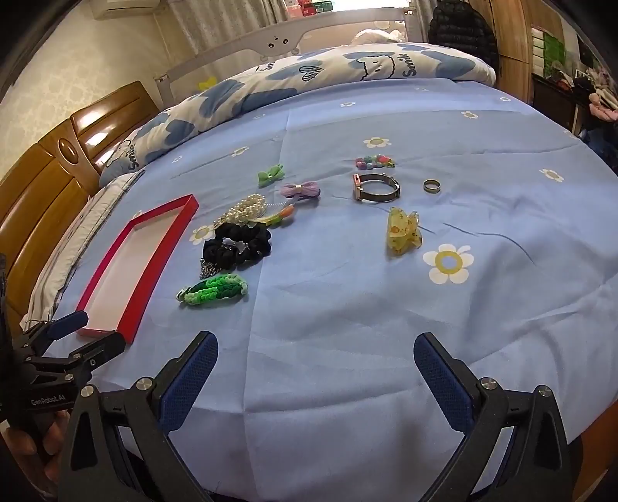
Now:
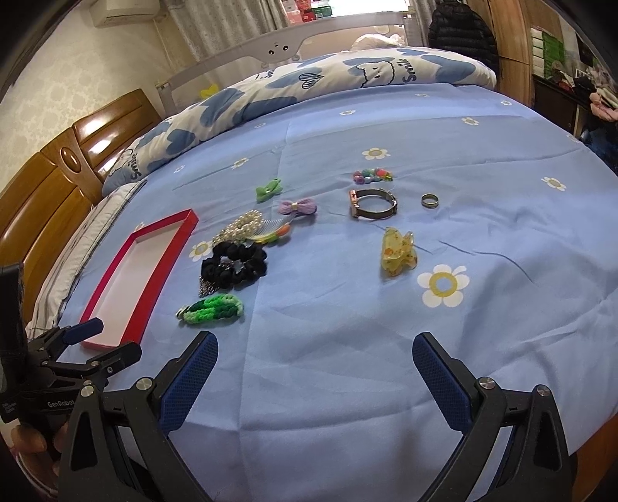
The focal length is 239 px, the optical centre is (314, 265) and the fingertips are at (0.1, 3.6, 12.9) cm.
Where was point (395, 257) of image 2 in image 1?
[401, 234]
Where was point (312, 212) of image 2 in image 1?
[316, 195]
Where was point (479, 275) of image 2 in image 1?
[482, 256]
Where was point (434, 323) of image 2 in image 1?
[441, 299]
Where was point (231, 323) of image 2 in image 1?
[234, 303]
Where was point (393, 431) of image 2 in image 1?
[403, 409]
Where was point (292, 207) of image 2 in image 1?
[296, 189]
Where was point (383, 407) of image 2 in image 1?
[393, 384]
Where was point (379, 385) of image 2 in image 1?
[388, 361]
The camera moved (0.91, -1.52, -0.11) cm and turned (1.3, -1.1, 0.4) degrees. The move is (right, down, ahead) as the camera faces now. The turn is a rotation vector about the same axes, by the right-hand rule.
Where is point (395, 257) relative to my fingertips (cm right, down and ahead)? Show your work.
Match in image 1: (401, 234)
Lens distortion: small
Without the rotation = (401, 234) rotated by (-1.3, 1.1, -0.4) degrees = (406, 239)
Parallax in y = 239 − 257 = -18 px
Pixels from centre = 239 − 265 = -26 px
Depth = (focal length × move down − pixels from centre × move ahead) ÷ parallax = (239 × (-1.52) − (-26) × (-0.11)) ÷ (-18) = (-363.28 − 2.86) ÷ (-18) = -366.14 ÷ (-18) = 20.3 cm
Right of the camera ≈ 7.2 cm
Down from the camera ≈ -0.7 cm
Offset = (right, down, depth) − fingertips = (7.2, -0.7, 20.3) − (0.1, 3.6, 12.9) = (7.1, -4.3, 7.4) cm
Is that point where the fingertips would close? no
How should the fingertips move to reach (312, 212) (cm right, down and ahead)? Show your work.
Match in image 1: (316, 195)
Lens distortion: too large to triangulate
Depth by eye ≈ 29.4 cm
Right of the camera = (x − centre x) × depth ÷ focal length = (312 − 314) × 29.4 ÷ 239 = -0.2 cm
Down from the camera = (y − centre y) × depth ÷ focal length = (212 − 265) × 29.4 ÷ 239 = -6.5 cm
Offset = (right, down, depth) − fingertips = (-0.2, -6.5, 29.4) − (0.1, 3.6, 12.9) = (-0.3, -10.1, 16.5) cm
Is that point where the fingertips would close? no
